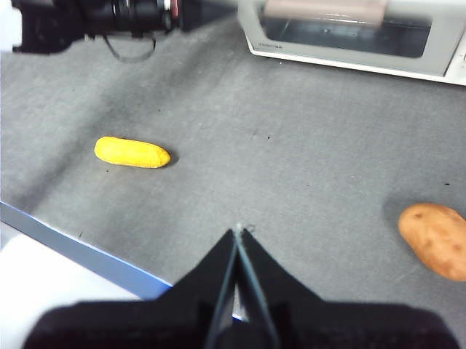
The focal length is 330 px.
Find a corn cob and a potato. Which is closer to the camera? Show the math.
Corn cob: at (132, 152), depth ~ 51.5 cm
Potato: at (437, 240), depth ~ 34.5 cm
Comparison: 34.5 < 51.5
Closer: potato
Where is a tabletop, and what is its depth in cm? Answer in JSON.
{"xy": [292, 146], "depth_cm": 49.7}
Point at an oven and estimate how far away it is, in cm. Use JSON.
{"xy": [357, 32], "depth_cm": 44.9}
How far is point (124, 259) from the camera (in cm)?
48.2
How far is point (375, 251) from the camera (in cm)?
40.6
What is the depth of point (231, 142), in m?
0.528
